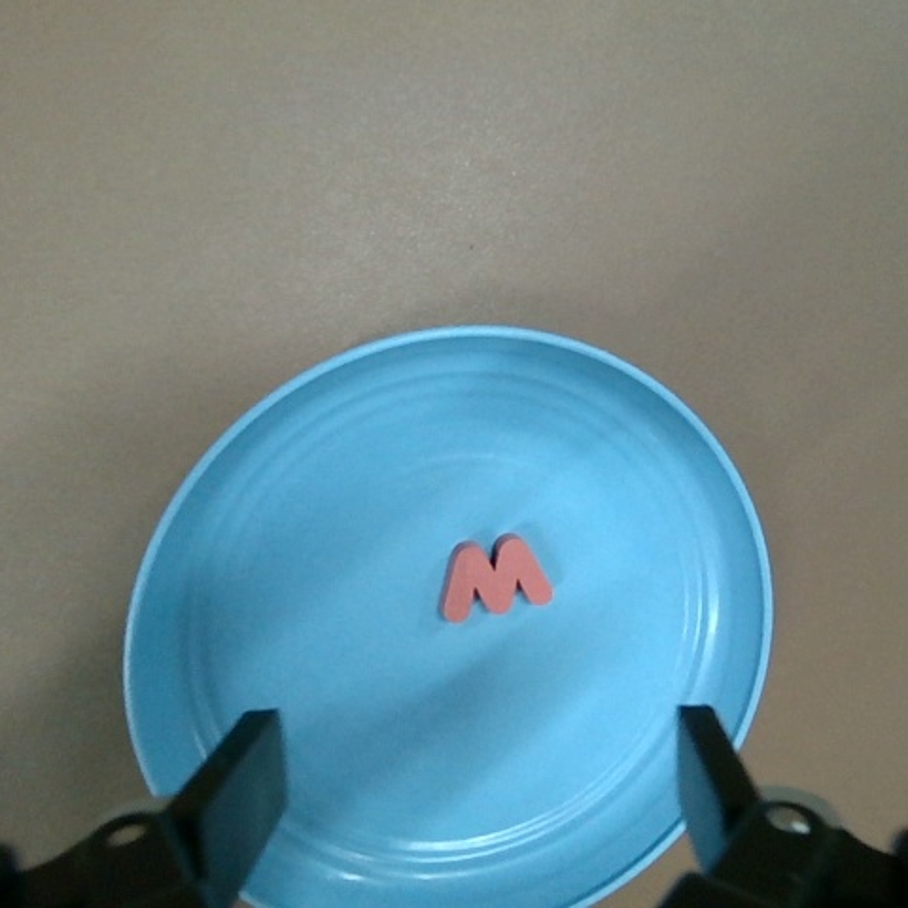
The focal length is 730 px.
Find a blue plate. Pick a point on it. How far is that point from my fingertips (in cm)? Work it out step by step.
Where the fingertips would meet: pixel (481, 723), depth ≈ 16.4 cm
Blue plate: pixel (299, 568), depth ≈ 22.3 cm
Forward = object depth − fingertip depth = 22.3 − 16.4 = 5.9 cm
Right of the fingertips ≈ -5.9 cm
Down from the fingertips ≈ -2.6 cm
Distance = √(forward² + right² + down²) = √(5.9² + (-5.9)² + (-2.6)²) = 8.7 cm
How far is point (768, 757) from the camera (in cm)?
28.1
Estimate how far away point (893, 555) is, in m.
0.28
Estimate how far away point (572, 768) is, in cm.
25.5
